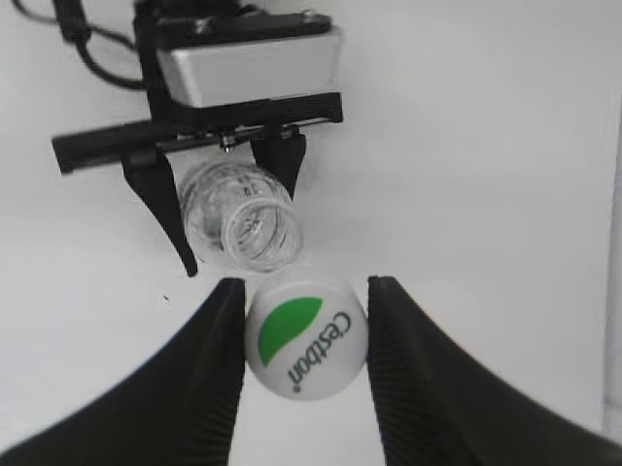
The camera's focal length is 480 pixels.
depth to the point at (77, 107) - 31.6 centimeters
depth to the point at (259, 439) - 36.5 centimeters
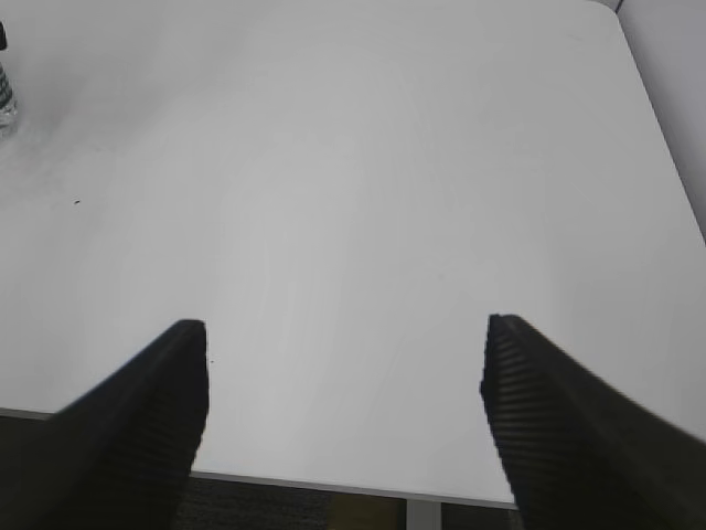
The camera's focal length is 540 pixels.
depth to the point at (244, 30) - 56.9 centimeters
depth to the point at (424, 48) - 57.8 centimeters
